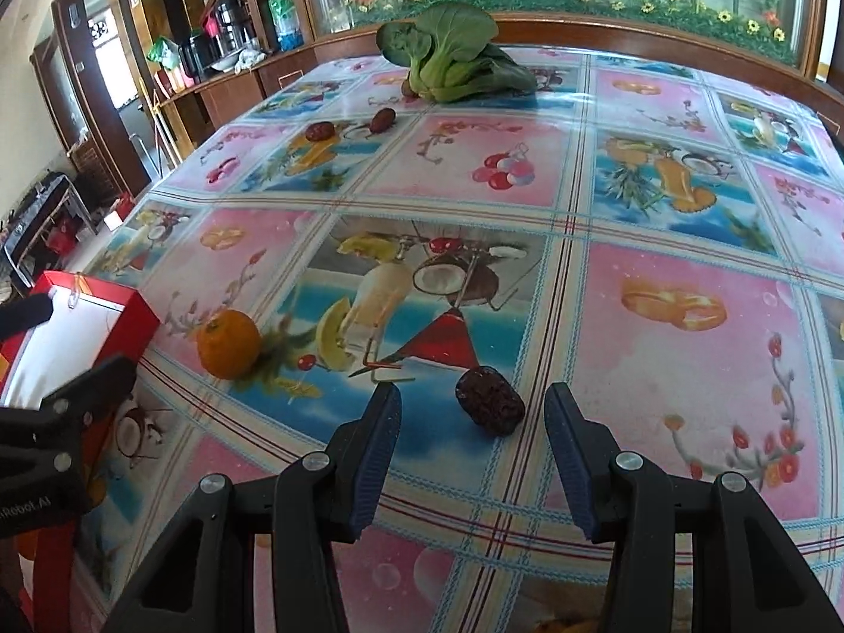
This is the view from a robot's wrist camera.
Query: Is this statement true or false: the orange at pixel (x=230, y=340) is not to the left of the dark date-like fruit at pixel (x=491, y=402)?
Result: false
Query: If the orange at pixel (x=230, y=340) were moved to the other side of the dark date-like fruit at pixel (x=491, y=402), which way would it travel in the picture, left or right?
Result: right
